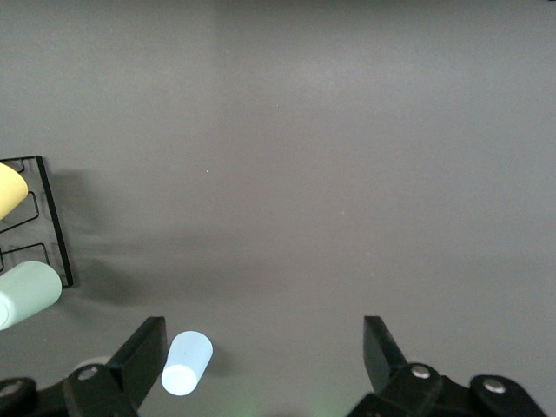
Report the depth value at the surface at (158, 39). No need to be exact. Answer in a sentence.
The surface at (158, 39) sits about 497 mm away.
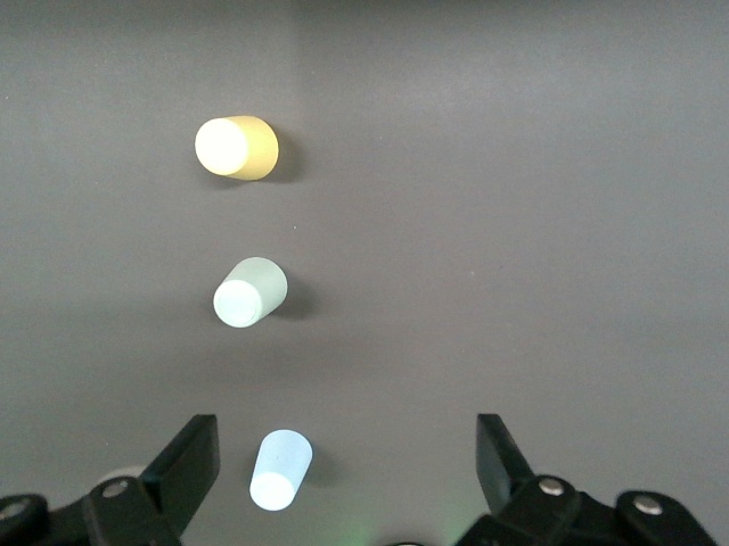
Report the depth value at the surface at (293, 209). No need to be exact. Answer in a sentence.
The surface at (293, 209) sits about 550 mm away.
